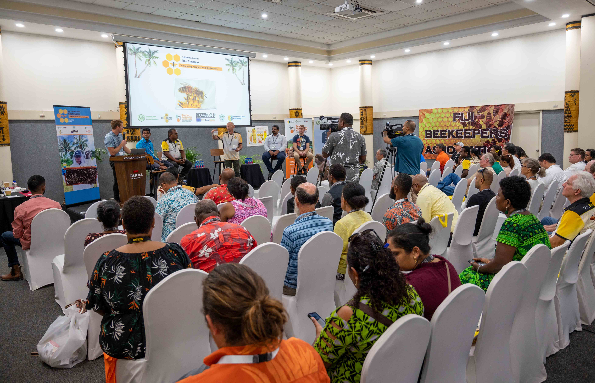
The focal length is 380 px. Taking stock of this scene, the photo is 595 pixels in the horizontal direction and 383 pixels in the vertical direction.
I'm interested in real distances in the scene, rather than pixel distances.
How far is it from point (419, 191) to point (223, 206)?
203 cm

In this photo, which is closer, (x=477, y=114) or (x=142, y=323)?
(x=142, y=323)

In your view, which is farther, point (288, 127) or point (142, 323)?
point (288, 127)

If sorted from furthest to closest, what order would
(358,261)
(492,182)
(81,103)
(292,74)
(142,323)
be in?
(292,74)
(81,103)
(492,182)
(142,323)
(358,261)

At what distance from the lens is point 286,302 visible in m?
2.65

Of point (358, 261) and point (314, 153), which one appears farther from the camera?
point (314, 153)

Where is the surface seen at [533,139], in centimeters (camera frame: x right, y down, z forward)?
(665, -147, 1072)

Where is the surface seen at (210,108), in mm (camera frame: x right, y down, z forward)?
(-2334, -2228, 10180)

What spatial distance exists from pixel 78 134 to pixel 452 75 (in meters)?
10.6

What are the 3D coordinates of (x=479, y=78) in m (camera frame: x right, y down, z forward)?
(5.44, -3.39, 11.38)

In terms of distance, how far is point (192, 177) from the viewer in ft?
29.1

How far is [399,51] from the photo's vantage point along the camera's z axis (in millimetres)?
12133

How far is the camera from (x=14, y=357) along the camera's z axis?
9.32ft

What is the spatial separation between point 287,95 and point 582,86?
8.67 m

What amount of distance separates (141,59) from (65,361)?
7.59 m

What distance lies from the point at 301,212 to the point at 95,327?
1.74 m

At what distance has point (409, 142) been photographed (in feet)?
19.7

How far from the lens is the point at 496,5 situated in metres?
9.40

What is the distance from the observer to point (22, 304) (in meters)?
3.79

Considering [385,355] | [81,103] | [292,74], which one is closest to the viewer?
[385,355]

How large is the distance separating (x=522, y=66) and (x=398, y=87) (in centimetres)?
382

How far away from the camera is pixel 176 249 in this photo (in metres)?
2.13

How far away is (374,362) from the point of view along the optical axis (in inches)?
49.4
